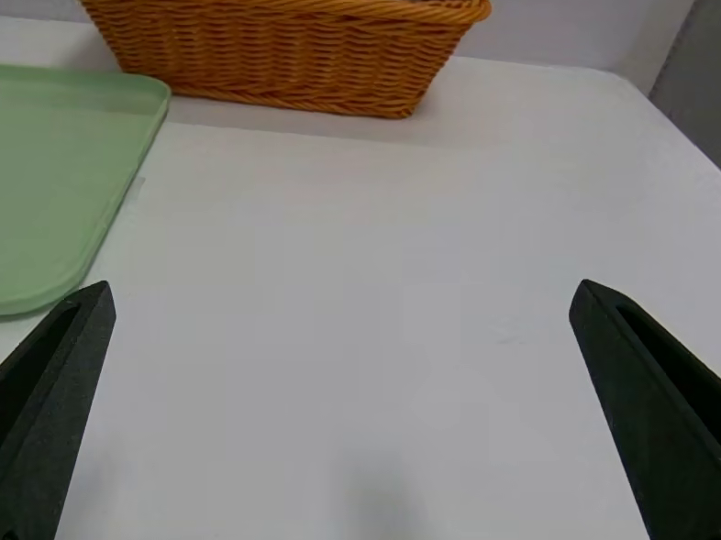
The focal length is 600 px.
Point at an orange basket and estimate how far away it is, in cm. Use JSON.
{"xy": [335, 52], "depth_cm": 40.6}
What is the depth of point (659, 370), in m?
0.090
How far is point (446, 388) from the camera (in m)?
0.247
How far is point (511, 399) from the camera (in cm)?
24.5
